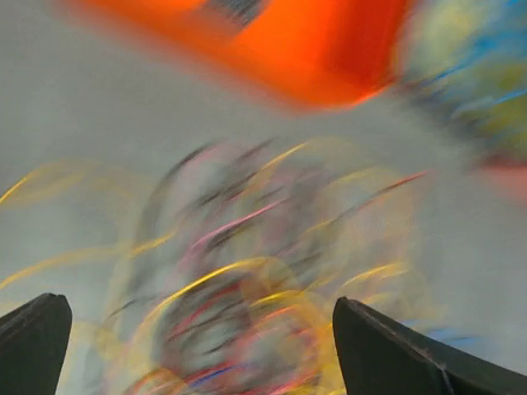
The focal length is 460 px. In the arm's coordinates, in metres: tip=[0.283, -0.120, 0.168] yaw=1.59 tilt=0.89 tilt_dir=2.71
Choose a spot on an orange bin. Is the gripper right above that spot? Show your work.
Orange bin: pixel (308, 32)
Where the gripper would land: (84, 259)
Gap right in the picture ≈ 0.154 m
Gap up in the picture ≈ 0.153 m
Picture right, in the arm's axes = (cos(yaw), sin(yaw)) = (cos(1.59), sin(1.59)) = (-0.019, 1.000)
Picture up, in the arm's axes = (-sin(yaw), cos(yaw)) = (-1.000, -0.019)
Move = gap right × picture right + gap up × picture up = 0.154 × (-0.019, 1.000) + 0.153 × (-1.000, -0.019) = (-0.156, 0.151) m
Goal = tip + move = (0.283, -0.120) + (-0.156, 0.151) = (0.127, 0.031) m
Length of the move = √((-0.156)² + 0.151²) = 0.217 m
Lined up (within 0.02 m)? 0.217 ≥ 0.02, so no
